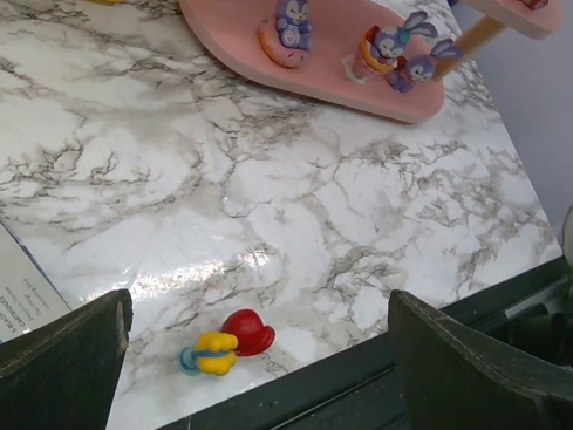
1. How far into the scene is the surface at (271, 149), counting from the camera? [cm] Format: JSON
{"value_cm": 47.9}
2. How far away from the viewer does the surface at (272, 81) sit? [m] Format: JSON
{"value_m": 0.488}
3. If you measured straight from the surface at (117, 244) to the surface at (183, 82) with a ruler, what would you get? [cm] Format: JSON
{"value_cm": 18.1}
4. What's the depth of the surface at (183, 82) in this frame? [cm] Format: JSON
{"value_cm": 44.8}
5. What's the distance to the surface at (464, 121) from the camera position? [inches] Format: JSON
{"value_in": 28.9}
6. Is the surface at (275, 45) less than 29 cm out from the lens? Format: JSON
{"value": false}
